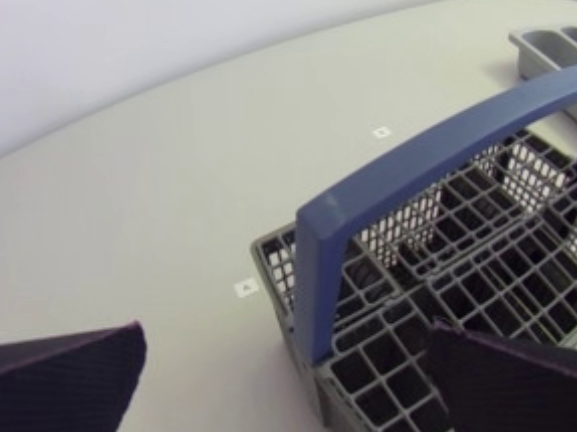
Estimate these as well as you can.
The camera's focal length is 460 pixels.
The estimated depth of the spot at 262,97 from the camera is 559 millimeters.
The estimated depth of the spot at 246,175 from the camera is 466 millimeters.
The estimated depth of the spot at 133,362 from the camera is 96 millimeters.
